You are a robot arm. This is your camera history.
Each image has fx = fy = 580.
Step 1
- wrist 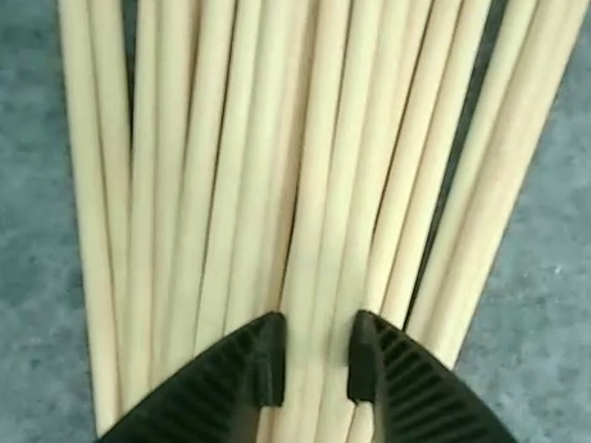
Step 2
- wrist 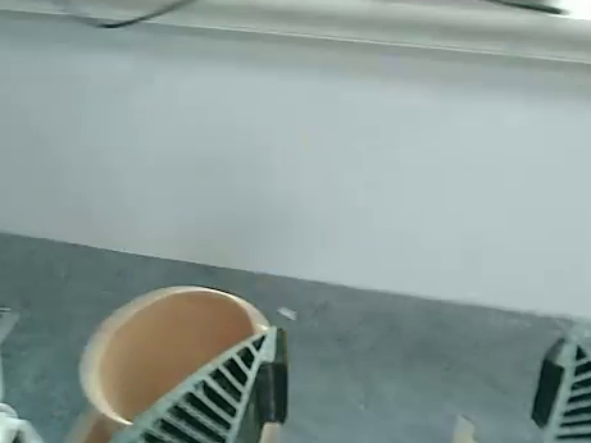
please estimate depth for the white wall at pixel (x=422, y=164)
45.3 centimetres

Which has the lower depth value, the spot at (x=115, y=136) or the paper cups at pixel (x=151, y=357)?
the paper cups at pixel (x=151, y=357)

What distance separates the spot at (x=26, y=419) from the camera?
42.9 centimetres

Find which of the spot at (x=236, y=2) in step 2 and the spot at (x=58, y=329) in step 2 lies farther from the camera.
the spot at (x=58, y=329) in step 2

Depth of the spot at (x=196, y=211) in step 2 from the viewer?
54.6 centimetres

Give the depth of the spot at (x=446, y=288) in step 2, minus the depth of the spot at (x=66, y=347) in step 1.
38.3 centimetres

